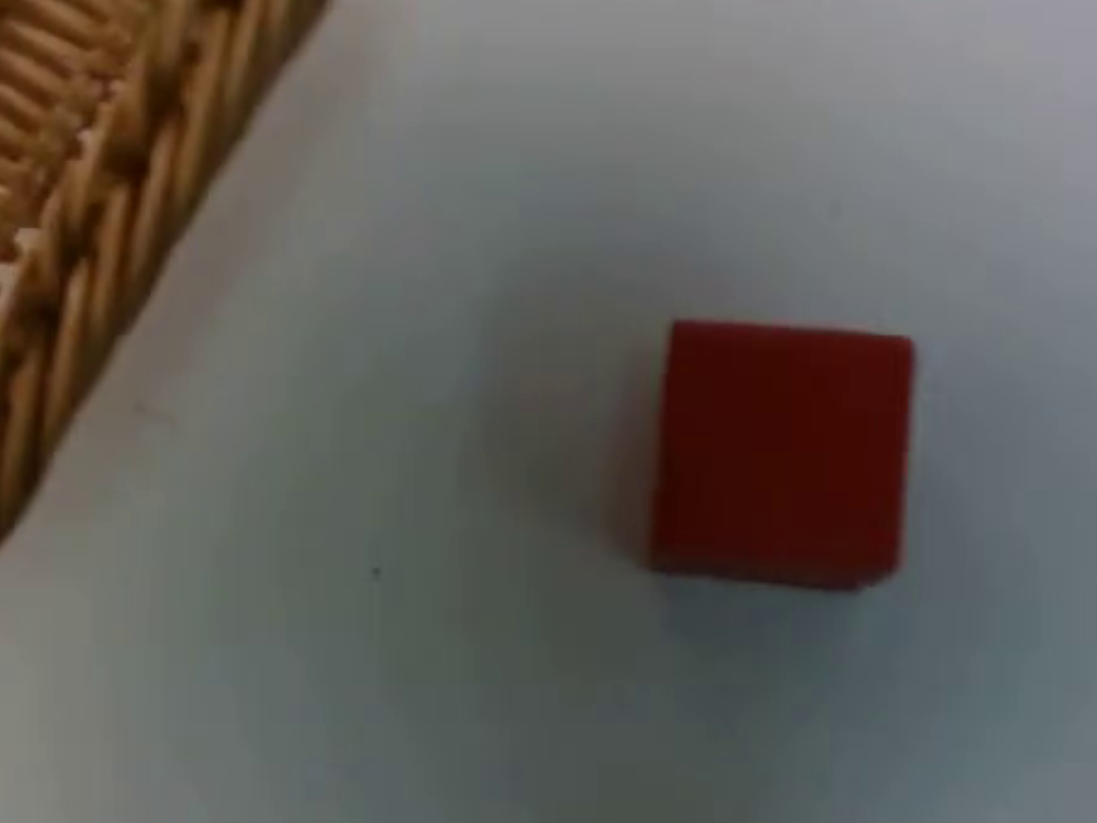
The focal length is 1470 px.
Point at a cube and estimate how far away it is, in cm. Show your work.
Pixel: (782, 450)
Opposite edges: (660, 447), (905, 465)
Size in the image = √((905 − 660)² + (465 − 447)²) = 246 px
Actual size ≈ 4.8 cm
Distance = focal length × actual size / size in the image = 1470 × 4.8 / 246 = 28.7 cm
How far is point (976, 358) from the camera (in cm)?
34.9
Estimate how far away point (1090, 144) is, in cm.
35.2
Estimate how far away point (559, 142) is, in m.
0.367
